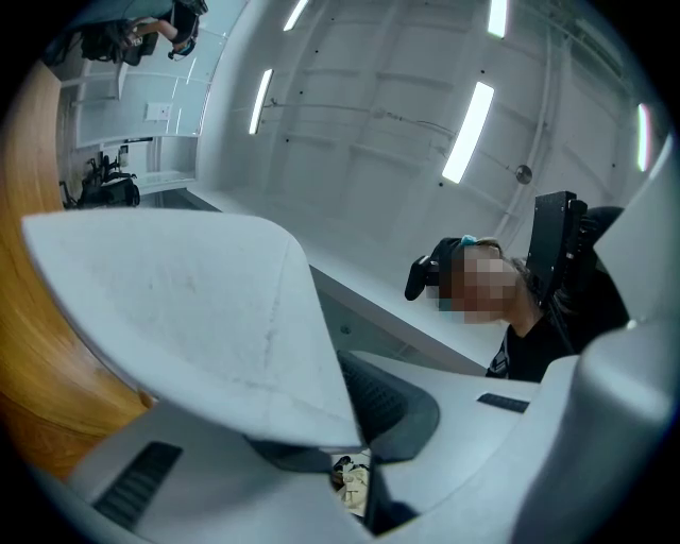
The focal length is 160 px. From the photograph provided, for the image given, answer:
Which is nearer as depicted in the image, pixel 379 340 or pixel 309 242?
pixel 309 242

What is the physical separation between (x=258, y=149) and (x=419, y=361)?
5307mm

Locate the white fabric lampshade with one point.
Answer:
[180, 308]

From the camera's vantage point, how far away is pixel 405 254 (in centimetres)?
236.1

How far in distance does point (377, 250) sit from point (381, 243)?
29.8cm

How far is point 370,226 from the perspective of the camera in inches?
98.02

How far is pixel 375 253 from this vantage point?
2162 millimetres

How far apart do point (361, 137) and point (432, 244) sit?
6.434 ft

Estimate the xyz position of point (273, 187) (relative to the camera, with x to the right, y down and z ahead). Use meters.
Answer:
(-1.385, -1.770, 2.998)

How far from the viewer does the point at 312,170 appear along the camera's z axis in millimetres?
2578

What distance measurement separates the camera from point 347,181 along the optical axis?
2400mm

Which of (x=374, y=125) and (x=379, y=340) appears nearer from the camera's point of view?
(x=374, y=125)

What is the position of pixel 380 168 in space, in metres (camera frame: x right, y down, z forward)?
(0.612, -1.538, 2.101)

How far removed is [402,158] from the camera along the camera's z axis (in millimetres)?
1909

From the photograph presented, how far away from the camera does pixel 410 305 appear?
1471mm

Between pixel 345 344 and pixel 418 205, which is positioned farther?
pixel 345 344

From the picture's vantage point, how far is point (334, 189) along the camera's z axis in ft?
8.376

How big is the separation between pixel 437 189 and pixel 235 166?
4147 mm
